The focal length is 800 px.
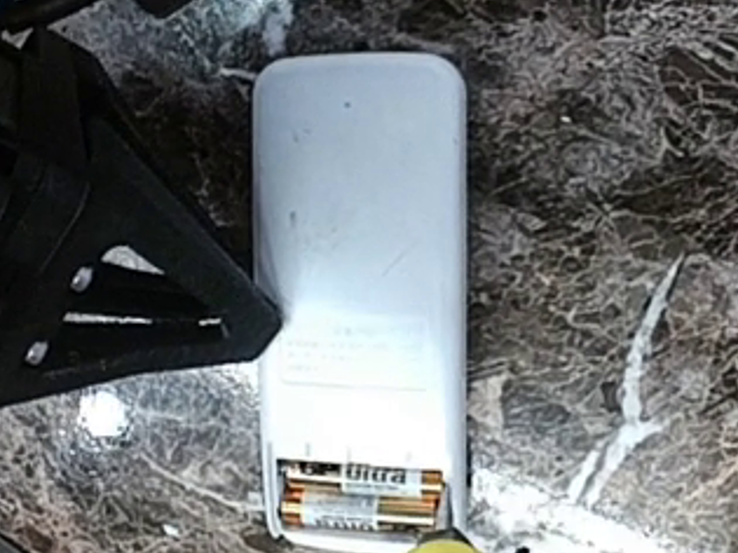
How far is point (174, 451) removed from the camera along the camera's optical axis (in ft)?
0.771

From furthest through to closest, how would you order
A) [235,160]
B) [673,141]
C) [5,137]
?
[235,160] → [673,141] → [5,137]

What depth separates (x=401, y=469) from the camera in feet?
0.669

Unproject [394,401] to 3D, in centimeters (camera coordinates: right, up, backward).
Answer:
(0.6, -3.1, -20.0)

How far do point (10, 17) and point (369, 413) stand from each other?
12.5 cm

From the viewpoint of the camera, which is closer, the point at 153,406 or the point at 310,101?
the point at 310,101

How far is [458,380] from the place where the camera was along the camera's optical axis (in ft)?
0.649

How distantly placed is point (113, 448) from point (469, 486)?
11.0 centimetres

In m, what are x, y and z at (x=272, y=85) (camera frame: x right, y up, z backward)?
(-0.025, 0.048, -0.198)

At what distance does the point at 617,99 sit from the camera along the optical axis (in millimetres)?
194

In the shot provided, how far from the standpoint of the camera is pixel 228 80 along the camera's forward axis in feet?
0.714

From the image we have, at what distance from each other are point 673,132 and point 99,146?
0.138 metres

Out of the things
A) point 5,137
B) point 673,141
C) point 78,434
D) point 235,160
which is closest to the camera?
point 5,137

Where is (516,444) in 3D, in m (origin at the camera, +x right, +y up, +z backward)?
(0.039, -0.045, -0.211)

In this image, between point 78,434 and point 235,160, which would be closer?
point 235,160

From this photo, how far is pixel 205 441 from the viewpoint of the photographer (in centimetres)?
23.2

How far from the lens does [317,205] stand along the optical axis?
19.7 centimetres

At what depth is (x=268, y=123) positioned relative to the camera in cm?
19.9

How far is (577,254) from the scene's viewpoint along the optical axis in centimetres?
20.1

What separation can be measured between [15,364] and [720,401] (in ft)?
0.560

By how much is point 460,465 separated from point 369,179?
7.6cm

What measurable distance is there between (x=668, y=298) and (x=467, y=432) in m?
0.064

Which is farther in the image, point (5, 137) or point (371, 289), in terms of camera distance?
point (371, 289)
